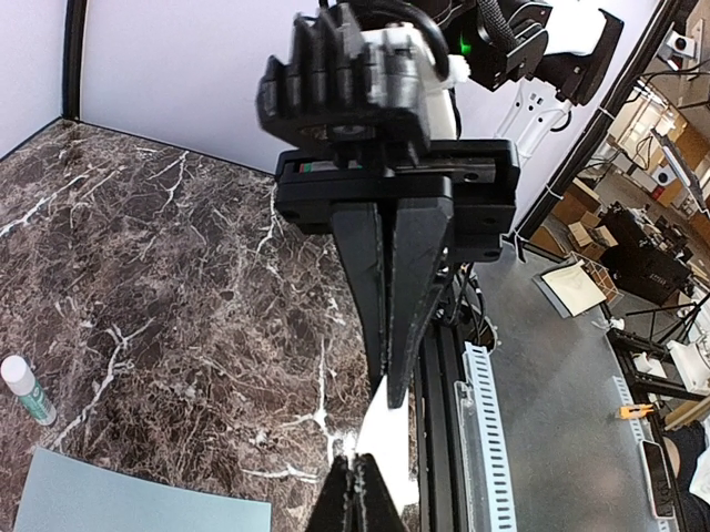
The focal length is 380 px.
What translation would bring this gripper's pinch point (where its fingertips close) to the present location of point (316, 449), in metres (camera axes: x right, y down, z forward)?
(-0.031, 0.123, 0.250)

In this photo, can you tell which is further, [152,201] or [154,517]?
[152,201]

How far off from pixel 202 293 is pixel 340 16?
40.4 centimetres

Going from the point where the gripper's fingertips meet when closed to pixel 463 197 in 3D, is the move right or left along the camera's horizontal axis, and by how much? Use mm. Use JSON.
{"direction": "right", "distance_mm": 47}

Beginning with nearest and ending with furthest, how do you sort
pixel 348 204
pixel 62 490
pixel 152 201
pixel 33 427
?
pixel 348 204 → pixel 62 490 → pixel 33 427 → pixel 152 201

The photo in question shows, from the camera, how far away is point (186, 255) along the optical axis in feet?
1.495

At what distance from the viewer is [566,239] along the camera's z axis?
2.944 meters

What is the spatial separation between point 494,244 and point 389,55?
0.406 ft

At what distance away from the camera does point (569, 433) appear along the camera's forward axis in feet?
1.499

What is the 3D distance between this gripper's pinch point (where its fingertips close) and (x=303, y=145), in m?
0.089

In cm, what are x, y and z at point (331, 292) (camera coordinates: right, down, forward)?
(-1.9, 3.2, 50.1)

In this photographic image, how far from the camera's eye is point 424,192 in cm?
13.3

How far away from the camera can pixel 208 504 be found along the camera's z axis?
26.5 cm

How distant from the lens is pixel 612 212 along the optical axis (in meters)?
2.941

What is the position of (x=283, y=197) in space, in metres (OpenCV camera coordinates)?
(-0.025, -0.028, 0.148)

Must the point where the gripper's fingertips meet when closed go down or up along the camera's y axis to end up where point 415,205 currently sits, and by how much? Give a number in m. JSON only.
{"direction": "up", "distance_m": 0.076}

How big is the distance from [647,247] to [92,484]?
3.665 meters

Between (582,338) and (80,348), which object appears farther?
(582,338)

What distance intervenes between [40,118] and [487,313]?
89.9cm

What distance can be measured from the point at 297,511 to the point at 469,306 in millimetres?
395

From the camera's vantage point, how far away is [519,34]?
17.7 centimetres

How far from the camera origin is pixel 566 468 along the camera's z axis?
1.347ft

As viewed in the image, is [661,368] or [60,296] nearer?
[60,296]

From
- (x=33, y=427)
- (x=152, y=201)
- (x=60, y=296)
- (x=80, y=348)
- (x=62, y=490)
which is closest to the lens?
(x=62, y=490)

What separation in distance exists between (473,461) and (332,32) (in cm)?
44.0

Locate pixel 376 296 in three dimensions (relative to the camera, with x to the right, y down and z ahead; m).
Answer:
(0.011, 0.010, 0.137)

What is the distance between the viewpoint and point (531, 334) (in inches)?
23.13
